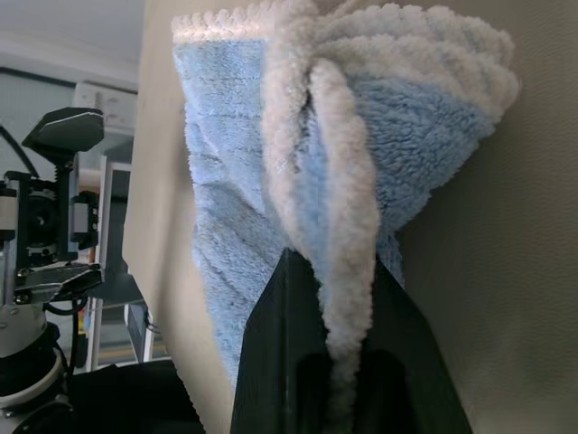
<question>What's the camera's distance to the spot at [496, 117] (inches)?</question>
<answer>2.9 in.</answer>
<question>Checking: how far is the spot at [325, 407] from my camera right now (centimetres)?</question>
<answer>5.8 cm.</answer>
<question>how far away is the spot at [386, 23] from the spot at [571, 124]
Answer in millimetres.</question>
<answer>41 mm.</answer>
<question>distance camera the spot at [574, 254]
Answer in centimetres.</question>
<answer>6.7 cm.</answer>
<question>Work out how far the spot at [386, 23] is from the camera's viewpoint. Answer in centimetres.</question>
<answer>7.2 cm.</answer>
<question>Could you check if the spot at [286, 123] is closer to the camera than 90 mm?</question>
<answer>Yes.</answer>
